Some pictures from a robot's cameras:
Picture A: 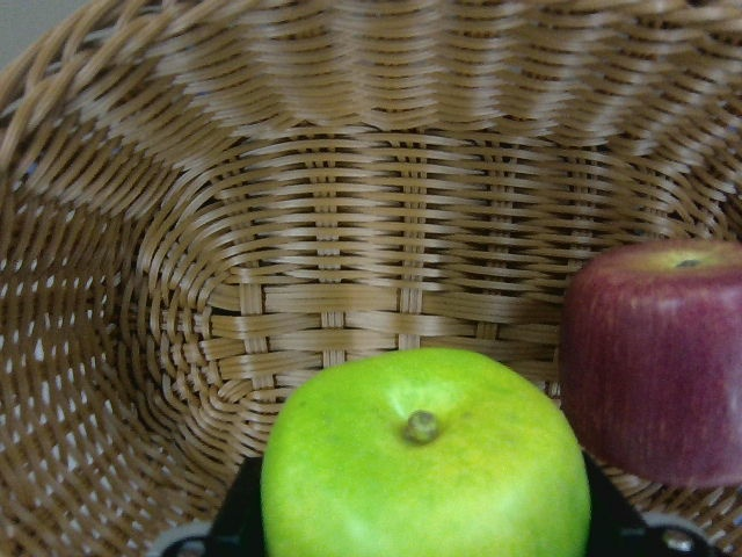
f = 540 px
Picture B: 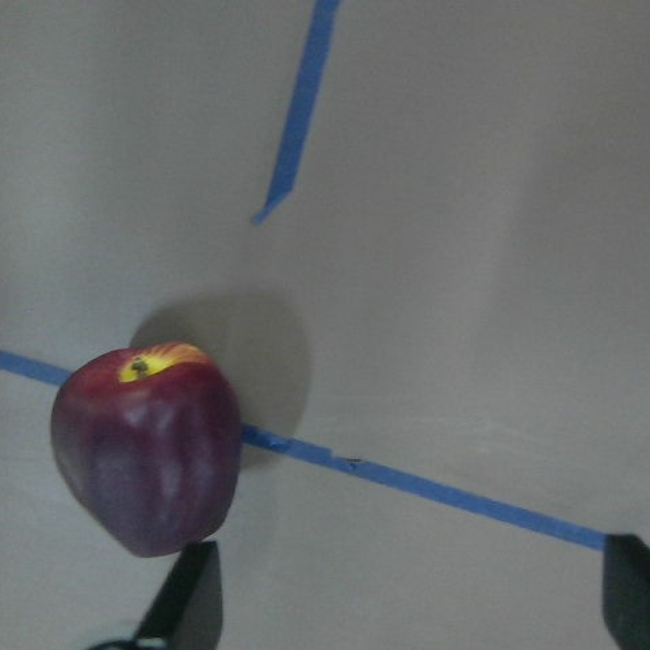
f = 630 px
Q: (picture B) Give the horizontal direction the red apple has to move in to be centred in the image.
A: right
